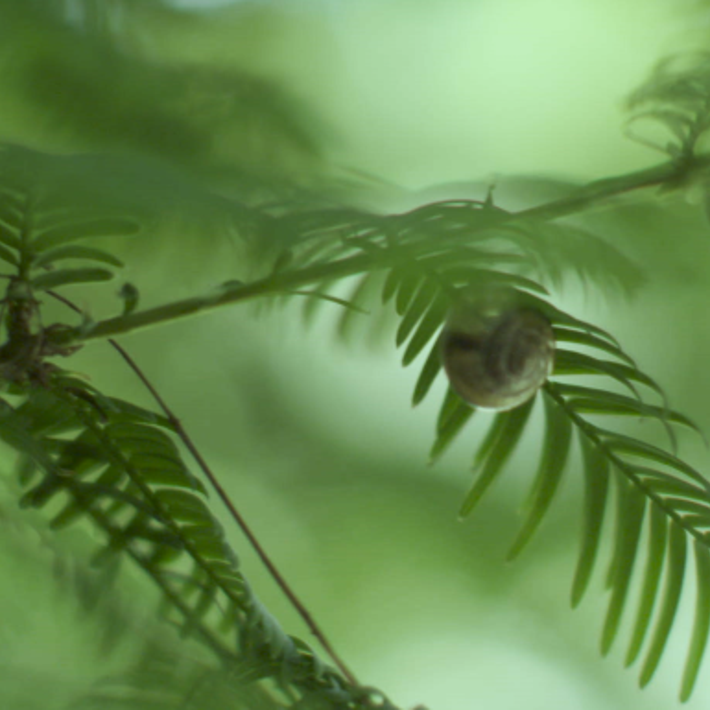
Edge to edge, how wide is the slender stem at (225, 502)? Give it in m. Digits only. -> 0.001
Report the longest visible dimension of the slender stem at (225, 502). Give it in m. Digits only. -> 0.054
